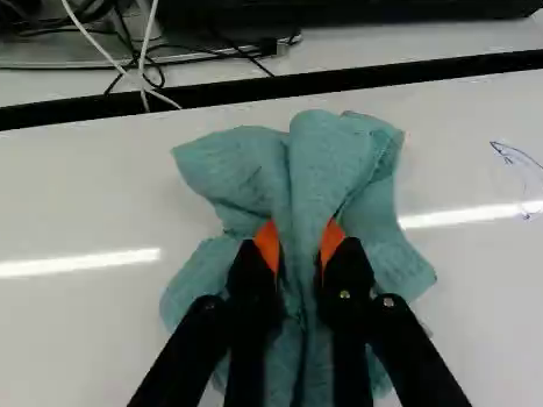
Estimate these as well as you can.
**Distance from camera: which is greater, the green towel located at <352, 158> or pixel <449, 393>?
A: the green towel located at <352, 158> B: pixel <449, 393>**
A

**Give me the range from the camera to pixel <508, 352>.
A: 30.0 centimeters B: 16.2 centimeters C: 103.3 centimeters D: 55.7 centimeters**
B

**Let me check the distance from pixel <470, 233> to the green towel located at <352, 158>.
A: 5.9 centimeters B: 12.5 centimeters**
B

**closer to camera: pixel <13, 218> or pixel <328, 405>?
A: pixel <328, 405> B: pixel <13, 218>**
A

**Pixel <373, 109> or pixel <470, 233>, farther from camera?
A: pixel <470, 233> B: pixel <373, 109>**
B

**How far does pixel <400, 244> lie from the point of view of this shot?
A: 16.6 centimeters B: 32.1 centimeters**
A

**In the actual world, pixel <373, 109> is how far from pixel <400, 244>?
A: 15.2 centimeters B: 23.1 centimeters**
A

